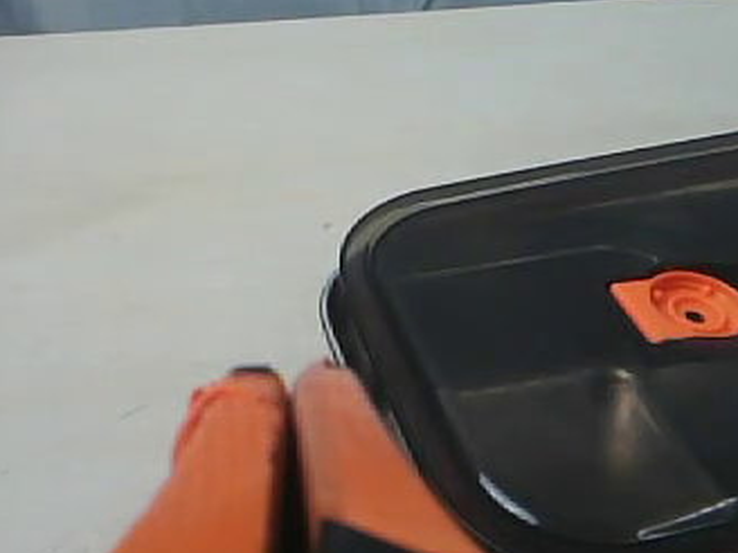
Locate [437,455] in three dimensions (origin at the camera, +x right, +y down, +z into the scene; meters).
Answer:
(0.017, 0.045, 0.293)

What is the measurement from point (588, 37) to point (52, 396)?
15.44 inches

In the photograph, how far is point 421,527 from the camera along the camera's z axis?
3.41 inches

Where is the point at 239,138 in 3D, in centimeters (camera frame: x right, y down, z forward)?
(-6.5, -6.9, 55.0)

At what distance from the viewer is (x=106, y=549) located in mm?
349

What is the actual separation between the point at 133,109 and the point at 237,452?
499 millimetres

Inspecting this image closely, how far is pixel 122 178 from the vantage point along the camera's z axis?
51.8 centimetres

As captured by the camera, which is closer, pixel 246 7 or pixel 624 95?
pixel 624 95

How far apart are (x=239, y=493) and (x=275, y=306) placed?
0.356m

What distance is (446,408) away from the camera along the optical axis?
305 millimetres

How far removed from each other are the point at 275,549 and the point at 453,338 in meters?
0.254

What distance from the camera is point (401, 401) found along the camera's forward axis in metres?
0.310

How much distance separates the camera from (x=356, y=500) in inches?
3.53

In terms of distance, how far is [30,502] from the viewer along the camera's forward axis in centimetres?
36.3

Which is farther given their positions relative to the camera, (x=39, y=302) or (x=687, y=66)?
(x=687, y=66)

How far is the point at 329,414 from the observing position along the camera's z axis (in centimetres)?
10.4

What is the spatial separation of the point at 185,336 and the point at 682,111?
295 mm

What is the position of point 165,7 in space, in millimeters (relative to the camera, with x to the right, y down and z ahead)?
(-139, -184, 738)

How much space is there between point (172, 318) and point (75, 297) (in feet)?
0.141

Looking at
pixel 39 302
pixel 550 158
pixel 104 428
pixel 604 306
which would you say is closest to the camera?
pixel 604 306

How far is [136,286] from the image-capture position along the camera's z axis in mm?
453

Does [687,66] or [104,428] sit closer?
[104,428]

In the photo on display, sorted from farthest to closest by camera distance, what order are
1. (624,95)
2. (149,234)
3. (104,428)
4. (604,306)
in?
(624,95) → (149,234) → (104,428) → (604,306)
